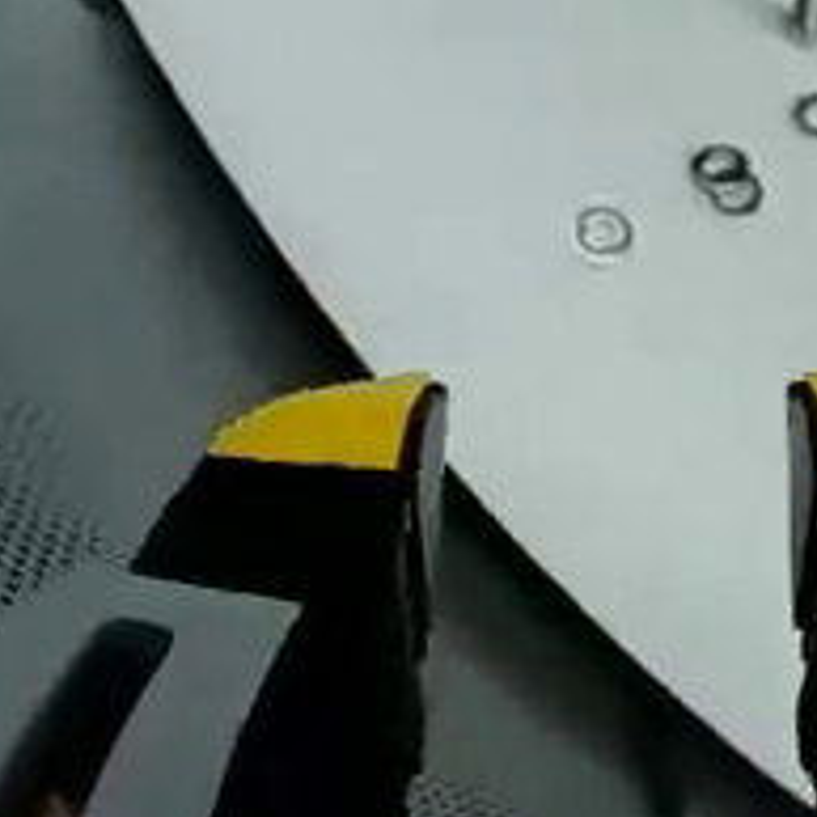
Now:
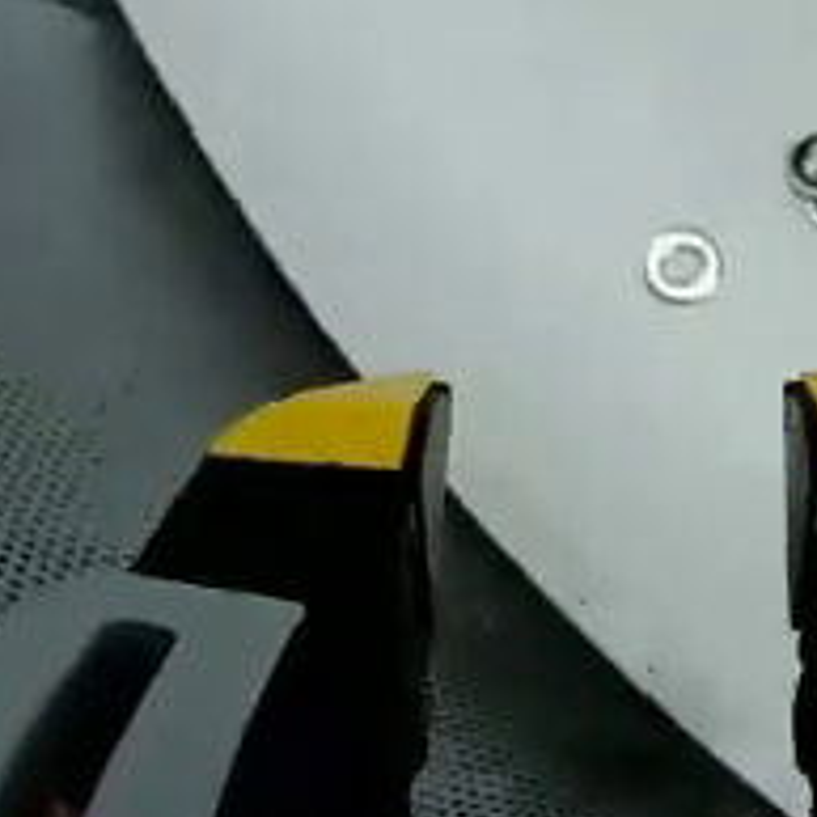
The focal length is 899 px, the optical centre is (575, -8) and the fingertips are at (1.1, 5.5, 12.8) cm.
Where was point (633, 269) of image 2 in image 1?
[561, 237]
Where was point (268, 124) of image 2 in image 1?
[261, 113]
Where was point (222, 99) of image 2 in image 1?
[221, 101]
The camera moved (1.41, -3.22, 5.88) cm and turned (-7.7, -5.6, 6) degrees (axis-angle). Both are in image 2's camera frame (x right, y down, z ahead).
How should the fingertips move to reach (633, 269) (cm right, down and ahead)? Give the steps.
Same point in image 1: (561, 237)
Lens distortion: small
With the camera's turn undone = (561, 237) rotated by (7.7, 5.6, -6) degrees = (667, 108)
Parallax in y = 108 − 269 = -161 px
Pixels from centre = 108 − (-8) = 116 px
Depth = (focal length × move down − pixels from centre × move ahead) / parallax = (899 × (-3.22) − 116 × 5.88) / (-161) = (-2894.78 − 682.08) / (-161) = -3576.86 / (-161) = 22.2 cm
Right of the camera ≈ 1.5 cm
Down from the camera ≈ 7.1 cm
From the fingertips = (right, down, depth) − fingertips = (1.5, 7.1, 22.2) − (1.1, 5.5, 12.8) = (0.4, 1.6, 9.4) cm
Between the fingers? no
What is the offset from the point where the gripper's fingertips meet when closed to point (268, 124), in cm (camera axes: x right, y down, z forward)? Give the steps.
Same point in image 1: (261, 113)
Lens distortion: large, but it mostly cancels out here
With the camera's turn undone = (261, 113) rotated by (7.7, 5.6, -6) degrees = (367, 16)
Parallax in y = 16 − 124 = -108 px
Pixels from centre = 16 − (-8) = 24 px
Depth = (focal length × move down − pixels from centre × move ahead) / parallax = (899 × (-3.22) − 24 × 5.88) / (-108) = (-2894.78 − 141.12) / (-108) = -3035.9 / (-108) = 28.1 cm
Right of the camera ≈ -10.1 cm
Down from the camera ≈ 4.4 cm
From the fingertips = (right, down, depth) − fingertips = (-10.1, 4.4, 28.1) − (1.1, 5.5, 12.8) = (-11.2, -1.1, 15.3) cm
Between the fingers? no
